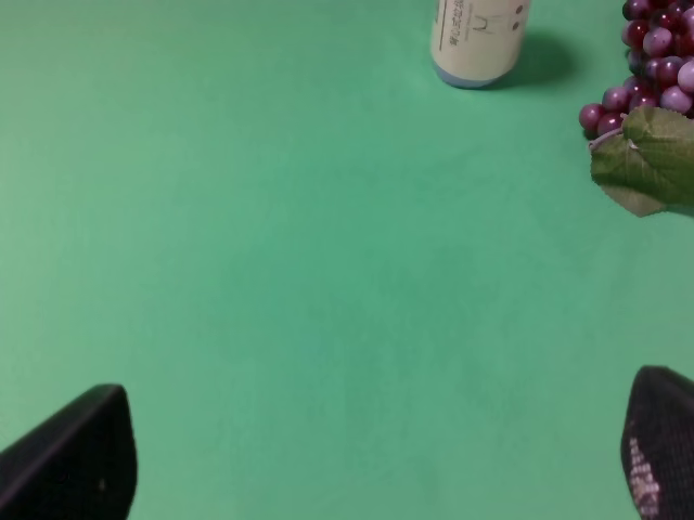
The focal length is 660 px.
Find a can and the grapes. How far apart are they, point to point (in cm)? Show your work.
Can: pixel (477, 38), depth ≈ 41.5 cm
Grapes: pixel (651, 102), depth ≈ 39.0 cm
Difference in the image plane ≈ 10.7 cm
Depth difference = 41.5 - 39.0 = 2.5 cm
Straight-line distance = √(difference in the image plane² + depth difference²) = √(10.7² + 2.5²) = 11.0 cm
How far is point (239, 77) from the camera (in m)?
0.471
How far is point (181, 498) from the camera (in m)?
0.317
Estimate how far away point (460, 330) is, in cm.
36.5
